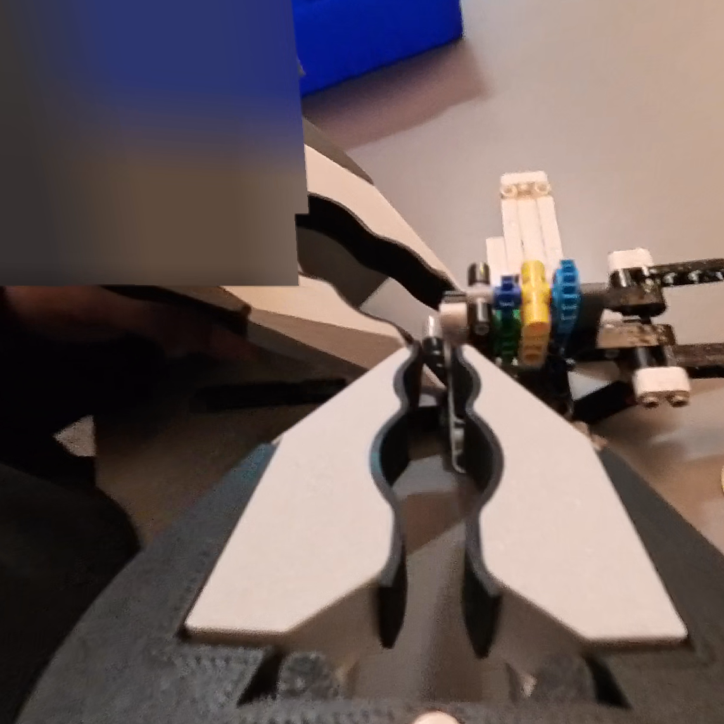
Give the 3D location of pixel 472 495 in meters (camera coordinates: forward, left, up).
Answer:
(0.178, -0.041, -0.048)

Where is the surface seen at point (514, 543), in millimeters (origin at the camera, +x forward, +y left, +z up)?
(72, -23, -27)

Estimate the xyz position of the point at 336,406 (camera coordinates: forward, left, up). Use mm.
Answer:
(108, 4, -9)

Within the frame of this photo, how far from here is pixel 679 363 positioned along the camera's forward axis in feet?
0.467

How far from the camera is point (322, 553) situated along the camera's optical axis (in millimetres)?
74

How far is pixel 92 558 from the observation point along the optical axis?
20.5 cm

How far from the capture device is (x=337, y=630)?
6.6 cm

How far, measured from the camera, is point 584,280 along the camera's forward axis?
8.31 inches

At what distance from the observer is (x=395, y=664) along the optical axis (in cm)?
15.8

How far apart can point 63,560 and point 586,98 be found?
32.9cm

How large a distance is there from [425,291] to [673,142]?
16.1 centimetres

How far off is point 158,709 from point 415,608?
122 millimetres

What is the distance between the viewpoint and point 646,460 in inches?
6.29

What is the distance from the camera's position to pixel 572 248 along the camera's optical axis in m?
0.223

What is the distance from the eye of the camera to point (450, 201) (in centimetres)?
27.2
